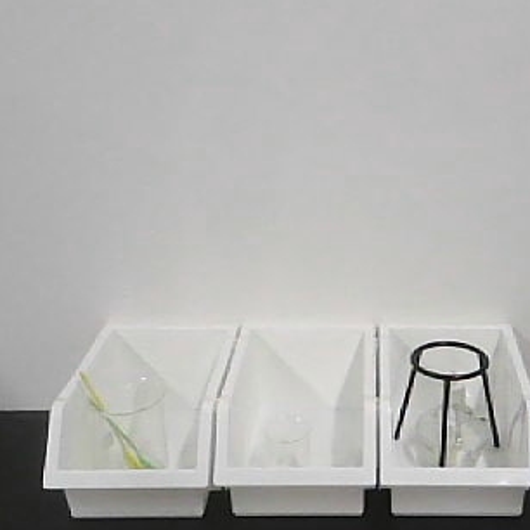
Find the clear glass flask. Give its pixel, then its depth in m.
(468, 447), 0.910 m
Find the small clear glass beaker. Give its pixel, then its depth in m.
(288, 432), 0.972 m
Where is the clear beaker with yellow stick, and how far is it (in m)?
(135, 421), 0.989 m
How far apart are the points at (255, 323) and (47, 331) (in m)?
0.24
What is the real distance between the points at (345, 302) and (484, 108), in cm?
26.3
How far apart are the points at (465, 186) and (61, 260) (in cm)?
45.9
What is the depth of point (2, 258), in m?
0.96
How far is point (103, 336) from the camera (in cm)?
98.5
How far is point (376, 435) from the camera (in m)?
0.82
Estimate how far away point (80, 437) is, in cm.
85.4
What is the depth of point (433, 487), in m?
0.81
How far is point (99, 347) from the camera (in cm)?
97.9
